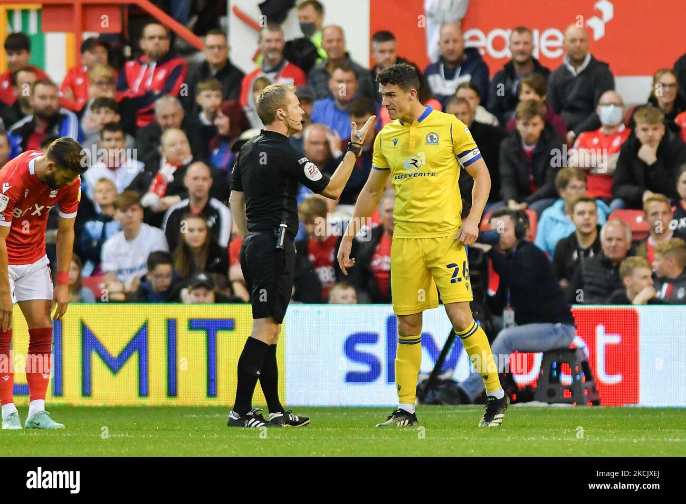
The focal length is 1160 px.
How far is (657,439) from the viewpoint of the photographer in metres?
6.81

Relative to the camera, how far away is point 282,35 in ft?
43.4

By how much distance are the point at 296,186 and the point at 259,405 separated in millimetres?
3686

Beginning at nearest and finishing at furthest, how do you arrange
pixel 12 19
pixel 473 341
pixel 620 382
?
1. pixel 473 341
2. pixel 620 382
3. pixel 12 19

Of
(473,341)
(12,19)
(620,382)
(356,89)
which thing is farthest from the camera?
(12,19)

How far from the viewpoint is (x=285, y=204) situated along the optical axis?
752 centimetres

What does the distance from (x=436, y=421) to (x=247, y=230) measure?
2006 millimetres

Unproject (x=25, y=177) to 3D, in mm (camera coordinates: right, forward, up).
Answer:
(-2008, 7332, 472)

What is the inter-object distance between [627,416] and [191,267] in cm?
489

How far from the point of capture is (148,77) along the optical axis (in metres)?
13.8

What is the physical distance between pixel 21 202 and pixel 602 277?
597cm

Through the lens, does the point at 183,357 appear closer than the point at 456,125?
No

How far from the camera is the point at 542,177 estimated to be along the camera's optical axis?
1199 cm

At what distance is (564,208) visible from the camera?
38.2ft

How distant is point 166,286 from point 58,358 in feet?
4.62

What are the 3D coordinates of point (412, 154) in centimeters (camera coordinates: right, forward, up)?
(45, 746, 63)

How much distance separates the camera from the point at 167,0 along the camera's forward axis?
1455 centimetres

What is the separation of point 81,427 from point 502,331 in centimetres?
409

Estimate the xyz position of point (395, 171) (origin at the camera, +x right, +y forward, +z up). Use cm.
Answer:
(34, 756, 53)

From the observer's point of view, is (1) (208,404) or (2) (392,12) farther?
(2) (392,12)

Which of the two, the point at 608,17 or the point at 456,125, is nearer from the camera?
the point at 456,125

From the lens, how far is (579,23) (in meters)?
13.3

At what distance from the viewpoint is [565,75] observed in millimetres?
12422
